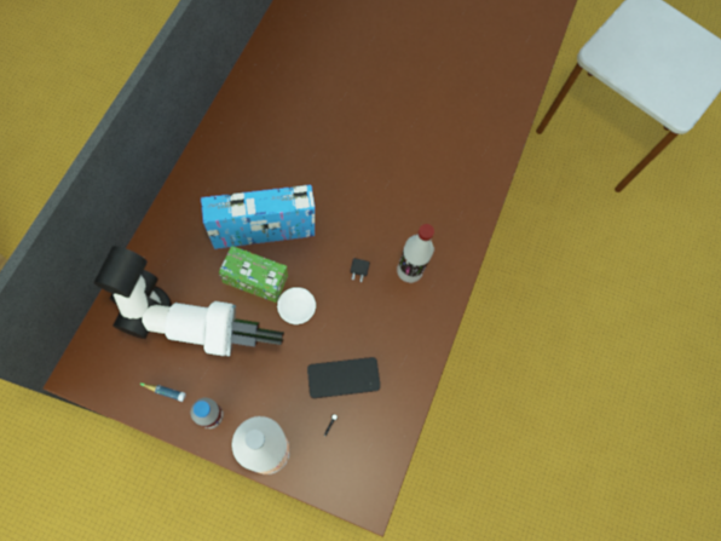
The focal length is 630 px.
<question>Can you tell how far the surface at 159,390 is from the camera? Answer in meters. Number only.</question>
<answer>1.30</answer>
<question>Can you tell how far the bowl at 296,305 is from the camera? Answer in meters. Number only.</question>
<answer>1.40</answer>
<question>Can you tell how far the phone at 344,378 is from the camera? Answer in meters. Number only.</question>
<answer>1.35</answer>
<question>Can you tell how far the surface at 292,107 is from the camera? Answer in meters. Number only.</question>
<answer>1.57</answer>
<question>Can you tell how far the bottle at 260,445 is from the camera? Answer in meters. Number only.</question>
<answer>1.00</answer>
